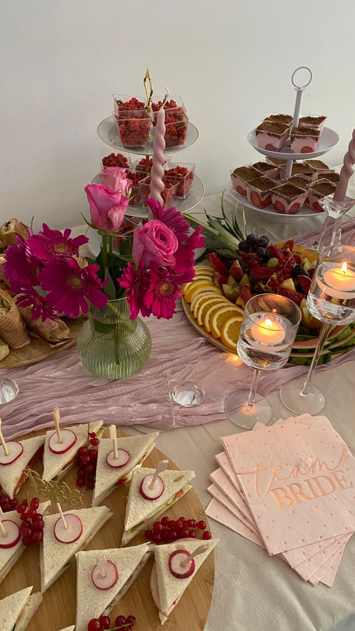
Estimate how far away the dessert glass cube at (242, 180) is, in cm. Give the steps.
Edge pixels: (251, 166), (234, 191)
Physical size ~ 10.6 cm
Apparent size = sqrt((251 - 234)**2 + (191 - 166)**2) = 30 px
Focal length ~ 480 px
Distance = focal length * physical size / apparent size = 480 * 10.6 / 30 = 169.6 cm
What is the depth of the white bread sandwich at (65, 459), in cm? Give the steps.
Edge pixels: (99, 420), (48, 482)
Physical size ~ 15.8 cm
Apparent size = sqrt((99 - 48)**2 + (482 - 420)**2) = 80 px
Distance = focal length * physical size / apparent size = 480 * 15.8 / 80 = 94.8 cm
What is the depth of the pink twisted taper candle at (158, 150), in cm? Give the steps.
Edge pixels: (161, 107), (158, 203)
Physical size ~ 17.8 cm
Apparent size = sqrt((161 - 158)**2 + (203 - 107)**2) = 96 px
Distance = focal length * physical size / apparent size = 480 * 17.8 / 96 = 89.0 cm
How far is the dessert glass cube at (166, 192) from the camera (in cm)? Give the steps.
Edge pixels: (139, 189), (177, 189)
Physical size ~ 10.8 cm
Apparent size = 177 - 139 = 38 px
Distance = focal length * physical size / apparent size = 480 * 10.8 / 38 = 136.4 cm
